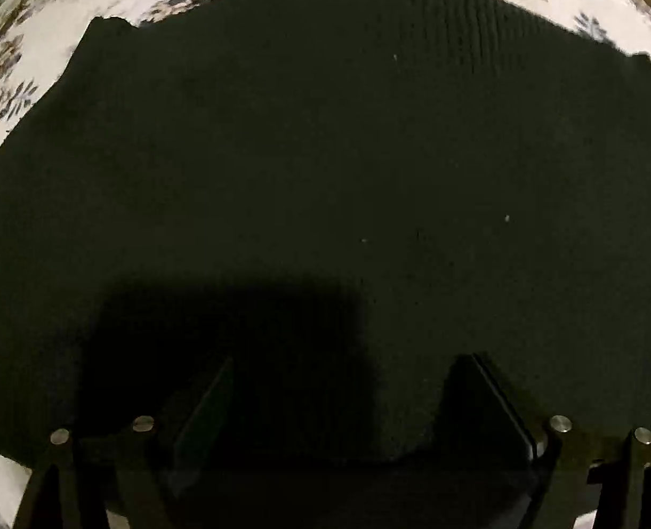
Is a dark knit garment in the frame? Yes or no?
yes
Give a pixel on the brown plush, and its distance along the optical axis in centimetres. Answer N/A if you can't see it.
N/A
